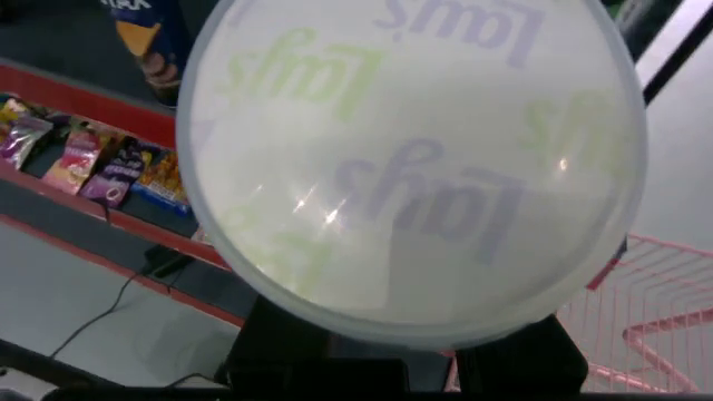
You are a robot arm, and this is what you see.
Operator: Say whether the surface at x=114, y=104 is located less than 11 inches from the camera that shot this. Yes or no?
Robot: no
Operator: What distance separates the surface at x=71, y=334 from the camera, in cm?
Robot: about 117.8 centimetres
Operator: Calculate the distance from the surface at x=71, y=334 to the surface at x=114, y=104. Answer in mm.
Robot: about 1117 millimetres
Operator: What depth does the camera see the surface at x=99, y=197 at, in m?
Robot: about 0.845 metres
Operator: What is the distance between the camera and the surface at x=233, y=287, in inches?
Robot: about 45.0 inches
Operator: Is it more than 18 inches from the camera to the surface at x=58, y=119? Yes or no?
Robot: yes
